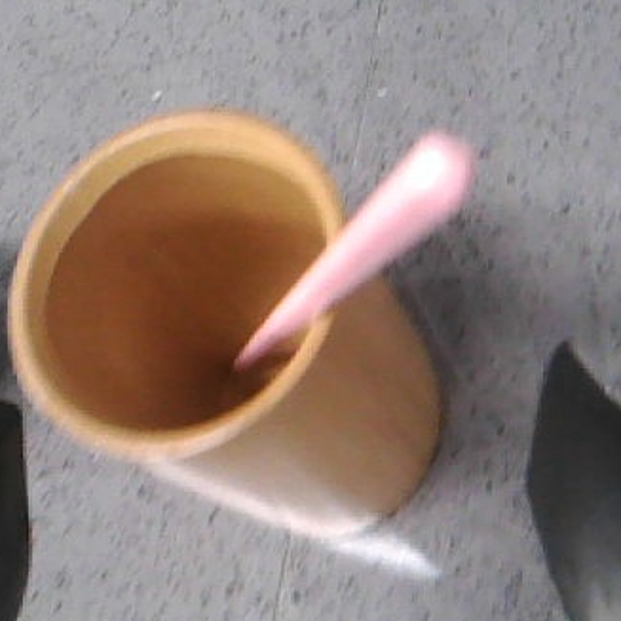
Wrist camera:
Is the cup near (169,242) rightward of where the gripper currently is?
nope
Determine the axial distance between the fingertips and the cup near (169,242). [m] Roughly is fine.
Around 0.14 m forward.
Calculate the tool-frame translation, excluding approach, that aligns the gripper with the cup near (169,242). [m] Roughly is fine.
Move the gripper 0.03 m left and 0.03 m down.
